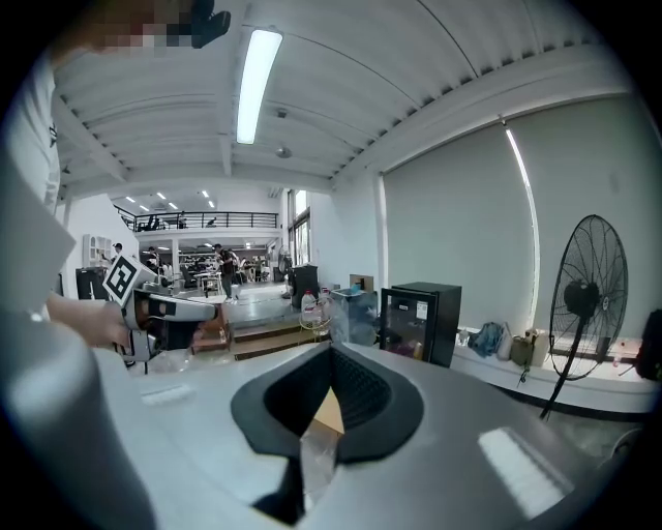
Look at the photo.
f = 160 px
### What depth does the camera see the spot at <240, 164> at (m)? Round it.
The camera is 2.07m from the spot at <240, 164>.

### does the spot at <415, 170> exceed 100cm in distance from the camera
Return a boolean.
true

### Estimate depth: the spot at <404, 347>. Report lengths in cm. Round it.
Depth: 92cm.

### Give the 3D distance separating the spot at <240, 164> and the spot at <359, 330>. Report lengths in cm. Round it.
They're about 311cm apart.

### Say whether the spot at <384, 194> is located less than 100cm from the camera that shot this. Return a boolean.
false

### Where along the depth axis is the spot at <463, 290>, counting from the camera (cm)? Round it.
The spot at <463, 290> sits about 132cm away.

